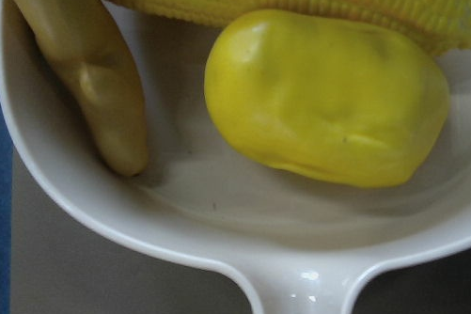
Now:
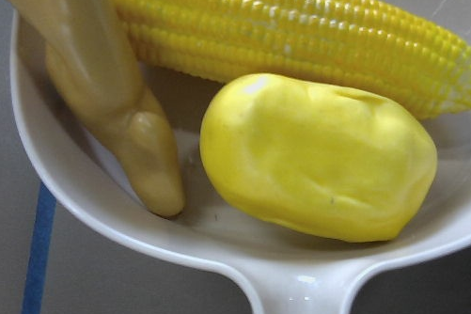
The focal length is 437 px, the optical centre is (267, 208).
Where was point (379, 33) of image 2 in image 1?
out of view
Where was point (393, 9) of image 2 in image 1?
out of view
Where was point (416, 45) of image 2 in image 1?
out of view
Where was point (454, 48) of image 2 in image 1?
out of view
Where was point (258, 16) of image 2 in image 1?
out of view
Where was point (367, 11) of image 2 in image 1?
out of view
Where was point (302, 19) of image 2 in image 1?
out of view
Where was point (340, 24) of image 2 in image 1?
out of view
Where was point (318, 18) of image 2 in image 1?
out of view
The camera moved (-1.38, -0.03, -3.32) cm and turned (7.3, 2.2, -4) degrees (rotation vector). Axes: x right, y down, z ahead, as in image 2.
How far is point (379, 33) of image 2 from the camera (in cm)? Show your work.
In image 1: out of view, so can't triangulate
Depth ≈ 15.8 cm
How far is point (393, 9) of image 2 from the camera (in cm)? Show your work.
In image 1: out of view, so can't triangulate
Depth ≈ 15.9 cm
